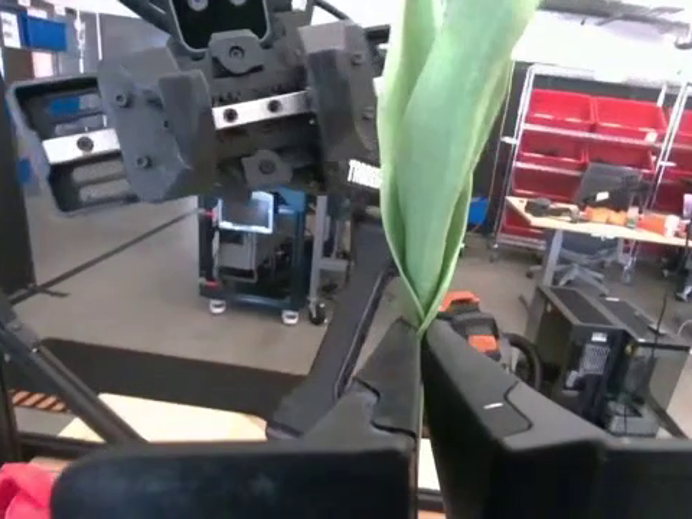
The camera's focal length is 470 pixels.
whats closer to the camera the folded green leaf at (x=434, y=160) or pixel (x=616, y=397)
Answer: The folded green leaf at (x=434, y=160).
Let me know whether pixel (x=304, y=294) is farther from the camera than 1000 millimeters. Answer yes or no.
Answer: Yes.
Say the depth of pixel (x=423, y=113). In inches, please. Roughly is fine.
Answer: 4 inches.
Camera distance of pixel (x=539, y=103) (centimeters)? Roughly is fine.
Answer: 384 centimeters.
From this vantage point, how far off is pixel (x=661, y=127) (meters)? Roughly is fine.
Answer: 3.56 meters.
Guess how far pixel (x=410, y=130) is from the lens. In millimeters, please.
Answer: 97 millimeters.
